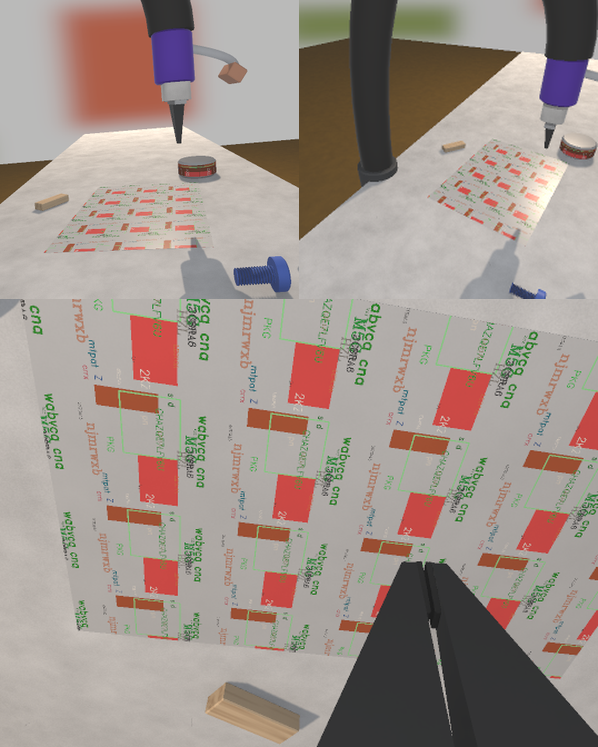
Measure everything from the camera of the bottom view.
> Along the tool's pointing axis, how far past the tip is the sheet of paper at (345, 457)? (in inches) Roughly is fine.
4
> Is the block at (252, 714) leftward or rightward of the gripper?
left
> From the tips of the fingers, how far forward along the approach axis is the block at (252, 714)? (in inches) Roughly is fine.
4
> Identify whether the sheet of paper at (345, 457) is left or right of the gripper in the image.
left
